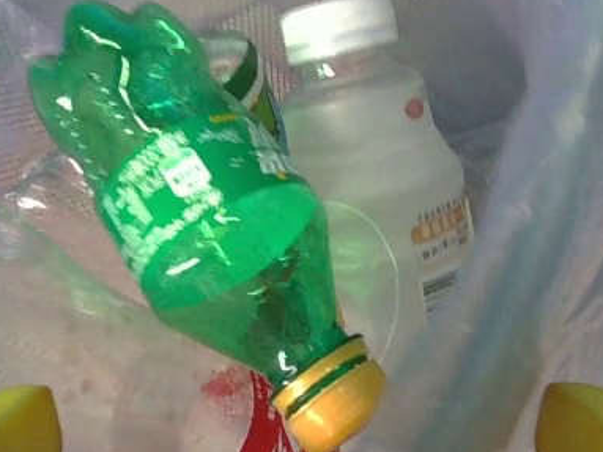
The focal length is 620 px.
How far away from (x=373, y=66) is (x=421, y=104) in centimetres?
2.1

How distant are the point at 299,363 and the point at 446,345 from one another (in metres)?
0.099

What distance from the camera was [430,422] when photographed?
80mm

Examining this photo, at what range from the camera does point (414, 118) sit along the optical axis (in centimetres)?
20.6

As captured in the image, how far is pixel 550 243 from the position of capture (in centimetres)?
7.8

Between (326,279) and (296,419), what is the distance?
3.9 centimetres

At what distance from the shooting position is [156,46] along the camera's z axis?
0.189m

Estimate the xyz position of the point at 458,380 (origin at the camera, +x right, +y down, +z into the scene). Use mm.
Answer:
(20, 19, 79)

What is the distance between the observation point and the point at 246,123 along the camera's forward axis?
185 mm

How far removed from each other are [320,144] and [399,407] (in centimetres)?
13.8

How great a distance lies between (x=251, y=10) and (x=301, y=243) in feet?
0.402

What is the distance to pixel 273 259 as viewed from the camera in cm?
17.1

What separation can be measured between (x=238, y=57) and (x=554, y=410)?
190mm

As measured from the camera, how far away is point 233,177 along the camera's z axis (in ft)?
0.563

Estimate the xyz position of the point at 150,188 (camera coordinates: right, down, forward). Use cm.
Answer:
(-4.3, -1.1, 17.3)

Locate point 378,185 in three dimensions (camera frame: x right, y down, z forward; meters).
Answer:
(0.025, -0.014, 0.203)

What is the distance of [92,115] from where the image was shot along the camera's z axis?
185 millimetres

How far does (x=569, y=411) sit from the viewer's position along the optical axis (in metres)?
0.086
